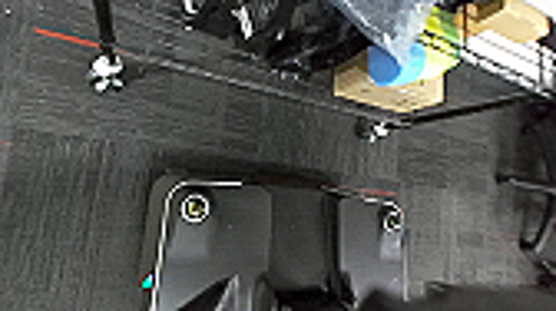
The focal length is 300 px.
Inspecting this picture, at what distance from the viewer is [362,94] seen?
83.6 centimetres

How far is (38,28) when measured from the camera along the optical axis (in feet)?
2.40

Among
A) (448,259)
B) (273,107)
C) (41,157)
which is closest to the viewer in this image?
(41,157)

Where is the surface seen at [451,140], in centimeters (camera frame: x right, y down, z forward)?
(85.8, -11.2, 142.8)

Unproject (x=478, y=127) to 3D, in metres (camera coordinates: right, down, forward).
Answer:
(1.060, -0.189, 1.532)

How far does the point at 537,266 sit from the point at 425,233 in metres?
0.95

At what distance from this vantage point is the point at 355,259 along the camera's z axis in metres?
0.76

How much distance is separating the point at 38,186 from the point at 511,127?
2.16m

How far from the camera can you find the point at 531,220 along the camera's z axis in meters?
1.69

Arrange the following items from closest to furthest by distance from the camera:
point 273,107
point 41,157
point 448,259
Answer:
1. point 41,157
2. point 273,107
3. point 448,259

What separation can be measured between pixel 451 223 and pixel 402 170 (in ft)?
1.31

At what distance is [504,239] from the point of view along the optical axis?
156.4 cm

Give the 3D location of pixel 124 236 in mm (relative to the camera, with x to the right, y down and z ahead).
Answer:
(-400, 195, 789)

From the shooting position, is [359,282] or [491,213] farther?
[491,213]

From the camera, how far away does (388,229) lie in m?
0.82

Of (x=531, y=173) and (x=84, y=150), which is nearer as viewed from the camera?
(x=84, y=150)

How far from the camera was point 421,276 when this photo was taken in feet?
4.21

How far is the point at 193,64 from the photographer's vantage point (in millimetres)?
897

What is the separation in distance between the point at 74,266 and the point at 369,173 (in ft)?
3.31

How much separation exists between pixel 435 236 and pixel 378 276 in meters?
0.71

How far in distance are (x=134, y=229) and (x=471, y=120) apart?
1.61m

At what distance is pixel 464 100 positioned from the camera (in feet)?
4.90

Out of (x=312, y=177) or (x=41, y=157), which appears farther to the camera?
(x=312, y=177)
